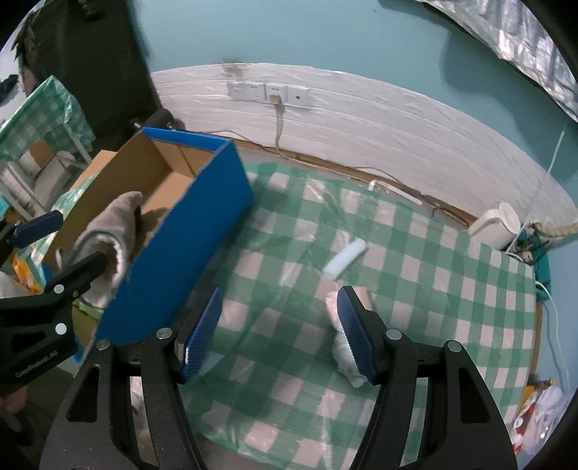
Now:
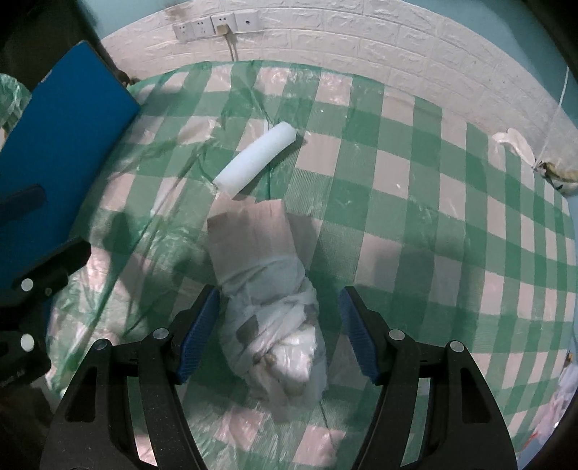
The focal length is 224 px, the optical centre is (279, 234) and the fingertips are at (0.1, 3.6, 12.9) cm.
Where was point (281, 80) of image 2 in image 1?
[355, 202]
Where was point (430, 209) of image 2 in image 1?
[428, 287]
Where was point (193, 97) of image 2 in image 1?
[296, 201]
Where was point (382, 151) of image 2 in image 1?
[406, 255]
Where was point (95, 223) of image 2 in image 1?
[232, 284]
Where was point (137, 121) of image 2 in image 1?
[255, 211]
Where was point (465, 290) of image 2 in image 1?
[445, 329]
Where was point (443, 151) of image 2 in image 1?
[440, 253]
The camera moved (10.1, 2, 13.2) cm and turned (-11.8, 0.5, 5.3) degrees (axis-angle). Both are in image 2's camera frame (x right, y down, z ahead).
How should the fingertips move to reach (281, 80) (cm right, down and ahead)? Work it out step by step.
In image 1: (355, 202)
Lens distortion: too large to triangulate
Depth ≈ 17.2 cm
Right of the camera ≈ 0.1 cm
Down from the camera ≈ -14.3 cm
From the fingertips = (right, down, depth) − fingertips = (0.1, -14.3, 17.2) − (0.1, 3.6, 12.9) = (0.0, -17.9, 4.3) cm
Is that point where the fingertips would close? no
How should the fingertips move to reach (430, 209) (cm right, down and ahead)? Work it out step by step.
In image 1: (428, 287)
Lens distortion: too large to triangulate
Depth ≈ 14.2 cm
Right of the camera ≈ 11.5 cm
Down from the camera ≈ -1.9 cm
From the fingertips = (right, down, depth) − fingertips = (11.5, -1.9, 14.2) − (0.1, 3.6, 12.9) = (11.4, -5.5, 1.3) cm
Is that point where the fingertips would close? no
